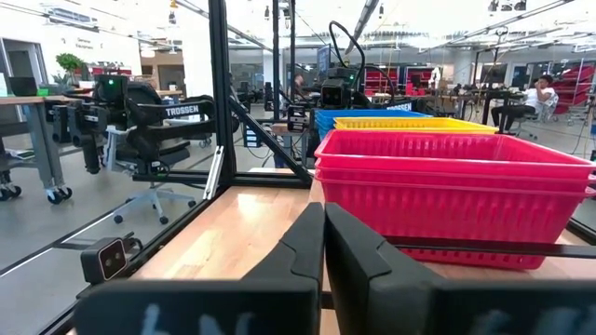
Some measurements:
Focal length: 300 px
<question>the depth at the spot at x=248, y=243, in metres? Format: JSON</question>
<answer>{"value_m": 0.51}</answer>
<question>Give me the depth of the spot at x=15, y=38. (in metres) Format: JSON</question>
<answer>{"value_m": 3.98}</answer>
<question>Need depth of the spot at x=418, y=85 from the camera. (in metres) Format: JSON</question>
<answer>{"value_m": 5.55}</answer>
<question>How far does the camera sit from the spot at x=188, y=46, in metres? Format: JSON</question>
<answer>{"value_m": 5.17}</answer>
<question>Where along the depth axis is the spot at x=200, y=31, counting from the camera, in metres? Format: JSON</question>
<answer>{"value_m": 5.13}</answer>
